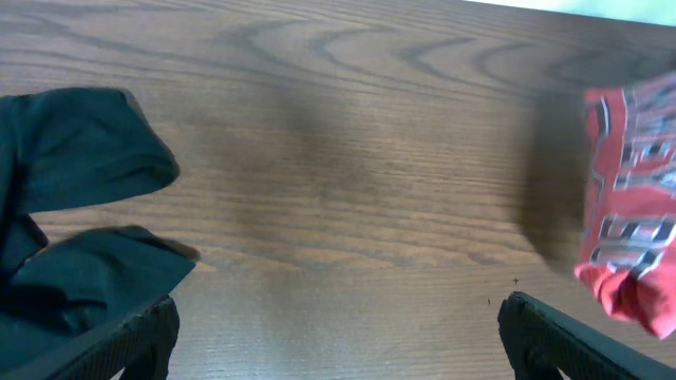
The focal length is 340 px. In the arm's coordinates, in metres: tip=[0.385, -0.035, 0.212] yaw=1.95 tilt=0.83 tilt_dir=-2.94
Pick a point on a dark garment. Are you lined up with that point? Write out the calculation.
Dark garment: pixel (86, 157)
Spot straight below the gripper: (290, 314)
Gap right in the image ~ -0.181 m
Gap up in the image ~ 0.122 m
Image right, in the arm's axes = (cos(yaw), sin(yaw)) = (cos(1.95), sin(1.95)) = (-0.370, 0.929)
Image up, in the arm's axes = (-sin(yaw), cos(yaw)) = (-0.929, -0.370)
Move = gap right * image right + gap up * image up = -0.181 * (-0.370, 0.929) + 0.122 * (-0.929, -0.370) = (-0.046, -0.213) m
Goal = tip + move = (0.385, -0.035) + (-0.046, -0.213) = (0.339, -0.248) m
Length of the move = sqrt((-0.046)**2 + (-0.213)**2) = 0.218 m
Lined up (within 0.02 m)? 0.218 >= 0.02, so no
